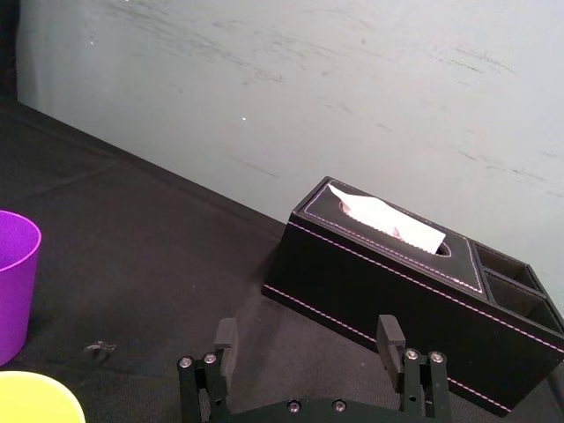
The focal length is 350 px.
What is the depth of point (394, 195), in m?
0.671
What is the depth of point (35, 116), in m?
0.517
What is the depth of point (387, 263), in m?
0.282
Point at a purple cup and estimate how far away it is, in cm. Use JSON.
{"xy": [13, 281], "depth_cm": 18.0}
